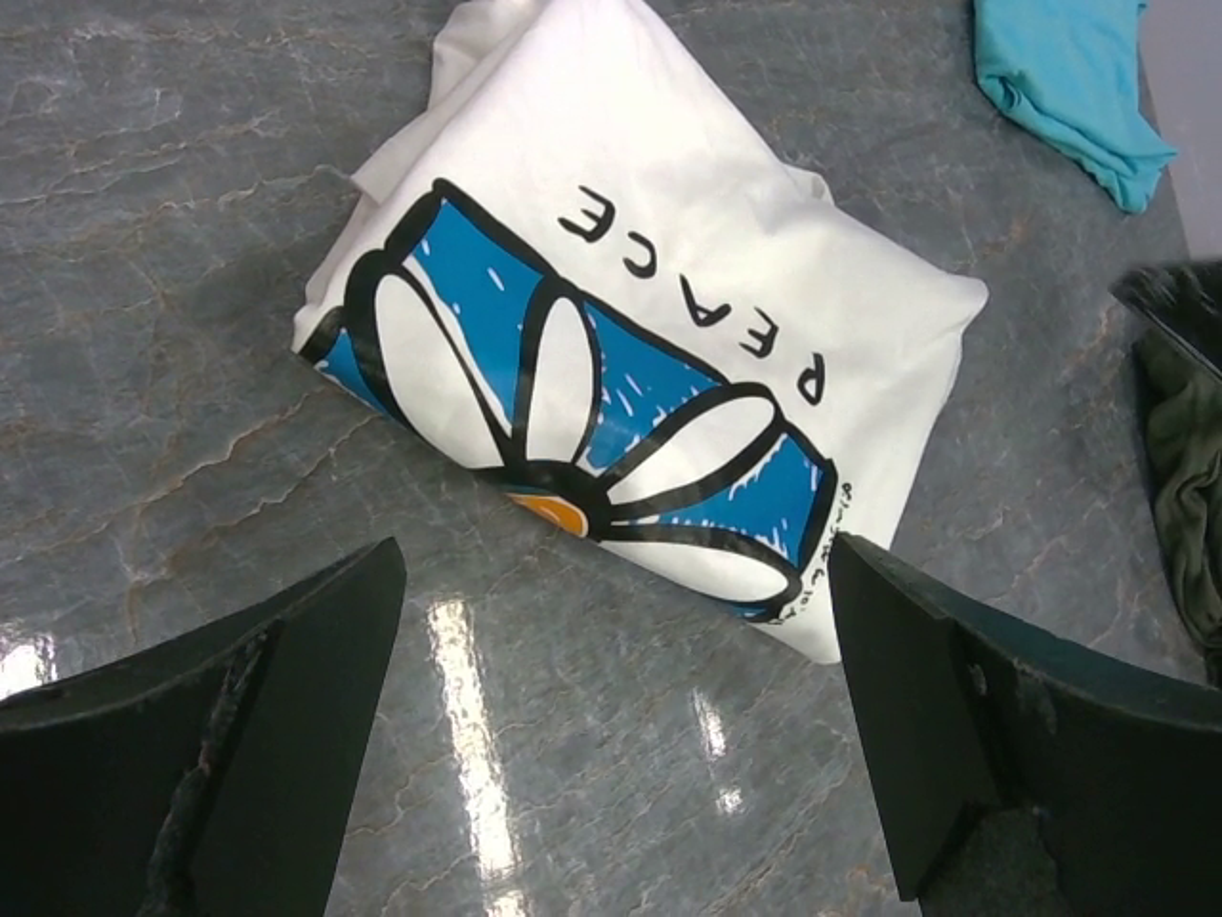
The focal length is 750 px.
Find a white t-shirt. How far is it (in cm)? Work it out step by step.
Pixel: (625, 314)
Endpoints: (391, 140), (919, 454)
Apparent span = sqrt((919 - 391)**2 + (454 - 140)**2) = 614 px
True span ~ 25.5 cm
Distance = focal length * true span / apparent span = 750 * 25.5 / 614 = 31.1 cm
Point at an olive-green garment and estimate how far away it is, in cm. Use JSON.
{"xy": [1186, 396], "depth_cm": 52.6}
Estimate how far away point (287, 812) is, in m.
0.098
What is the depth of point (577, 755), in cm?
29.3
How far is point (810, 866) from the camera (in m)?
0.342
